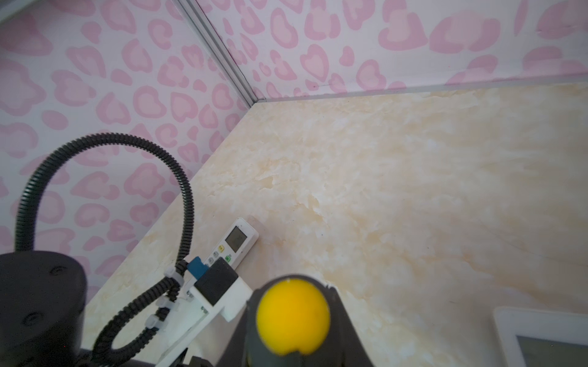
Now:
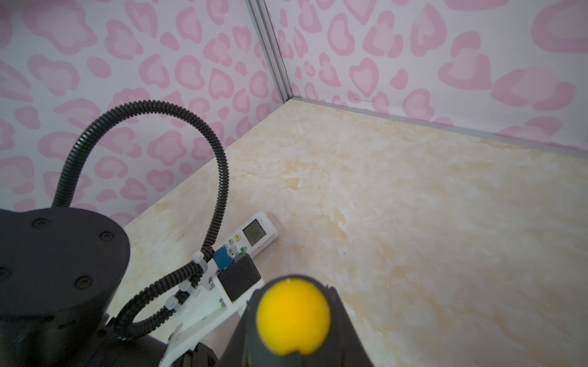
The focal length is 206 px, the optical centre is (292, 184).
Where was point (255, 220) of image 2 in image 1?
[236, 227]
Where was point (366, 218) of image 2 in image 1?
[337, 196]
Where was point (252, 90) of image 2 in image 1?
[216, 104]
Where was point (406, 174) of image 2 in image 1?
[368, 145]
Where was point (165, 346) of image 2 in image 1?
[153, 364]
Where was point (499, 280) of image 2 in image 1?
[463, 219]
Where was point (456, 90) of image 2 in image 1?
[398, 52]
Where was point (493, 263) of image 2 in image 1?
[455, 205]
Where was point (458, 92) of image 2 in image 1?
[401, 54]
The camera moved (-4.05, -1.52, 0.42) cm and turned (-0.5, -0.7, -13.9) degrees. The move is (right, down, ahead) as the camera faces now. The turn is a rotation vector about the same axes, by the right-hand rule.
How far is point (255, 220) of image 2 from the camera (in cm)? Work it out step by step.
In image 1: (236, 227)
Lens distortion: small
Without the rotation = (236, 227) rotated by (0.5, 0.7, 13.9) degrees = (230, 211)
Disparity in x = 230 - 255 = -25 px
Pixels from centre = 230 - 292 = -62 px
Depth = (focal length * move right - pixels from centre * move ahead) / disparity = (206 * (-4.05) - (-62) * 0.42) / (-25) = (-834.3 - (-26.04)) / (-25) = -808.26 / (-25) = 32.3 cm
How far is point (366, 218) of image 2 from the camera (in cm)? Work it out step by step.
In image 1: (337, 196)
Lens distortion: small
Without the rotation = (337, 196) rotated by (0.5, 0.7, 13.9) degrees = (336, 205)
Disparity in x = 336 - 366 = -30 px
Pixels from centre = 336 - 292 = 44 px
Depth = (focal length * move right - pixels from centre * move ahead) / disparity = (206 * (-4.05) - 44 * 0.42) / (-30) = (-834.3 - 18.48) / (-30) = -852.78 / (-30) = 28.4 cm
